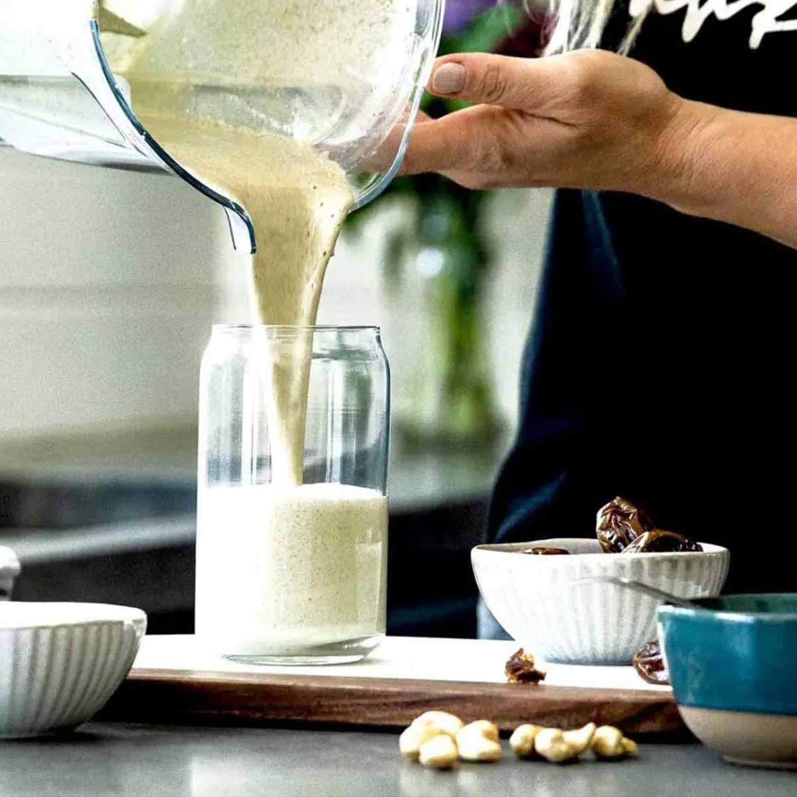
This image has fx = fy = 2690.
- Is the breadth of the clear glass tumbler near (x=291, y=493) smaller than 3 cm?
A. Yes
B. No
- B
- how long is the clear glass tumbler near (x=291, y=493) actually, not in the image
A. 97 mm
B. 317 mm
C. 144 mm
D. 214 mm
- C
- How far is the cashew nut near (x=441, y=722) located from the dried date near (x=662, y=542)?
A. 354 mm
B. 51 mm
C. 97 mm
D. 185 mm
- D
